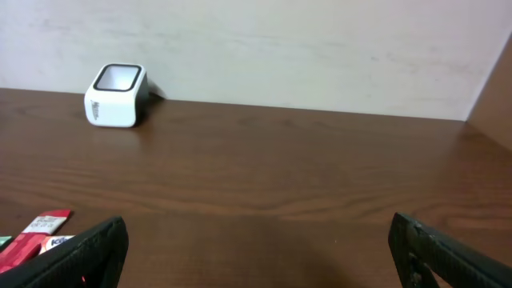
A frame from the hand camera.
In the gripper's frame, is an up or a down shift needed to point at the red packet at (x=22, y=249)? down
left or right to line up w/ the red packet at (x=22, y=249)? left
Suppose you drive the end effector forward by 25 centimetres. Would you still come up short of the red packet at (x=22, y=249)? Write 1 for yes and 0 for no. 0
